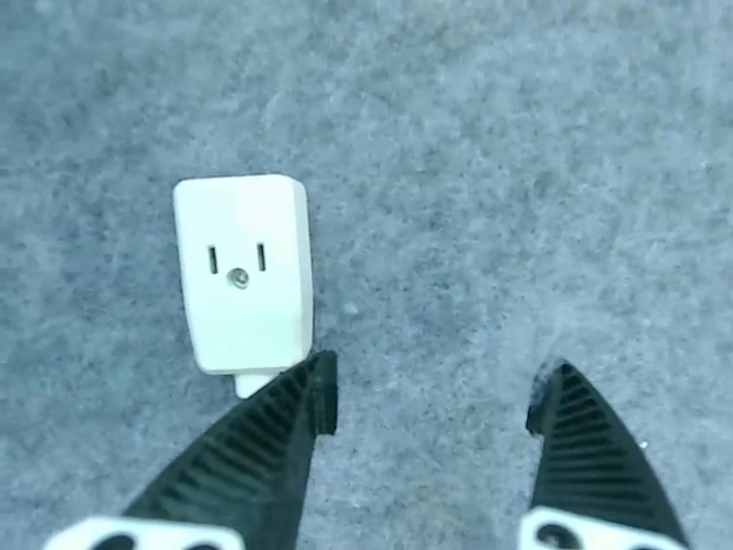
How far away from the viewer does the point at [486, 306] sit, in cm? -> 14.3 cm
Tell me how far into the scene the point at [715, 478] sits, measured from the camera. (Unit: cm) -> 14.6 cm
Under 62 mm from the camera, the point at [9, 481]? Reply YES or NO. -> NO
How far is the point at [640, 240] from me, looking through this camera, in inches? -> 5.5 in
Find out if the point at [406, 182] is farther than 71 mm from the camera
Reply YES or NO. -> YES
